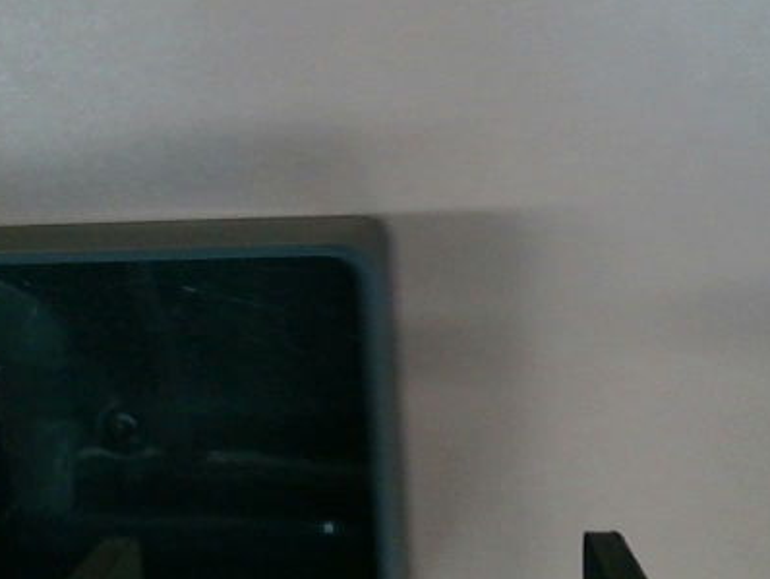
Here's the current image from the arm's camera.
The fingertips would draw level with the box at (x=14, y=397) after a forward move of 22.3 centimetres.
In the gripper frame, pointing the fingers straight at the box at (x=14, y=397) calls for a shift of 19.4 centimetres left and 2.9 centimetres down.
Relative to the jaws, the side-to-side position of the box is 19.4 centimetres left.
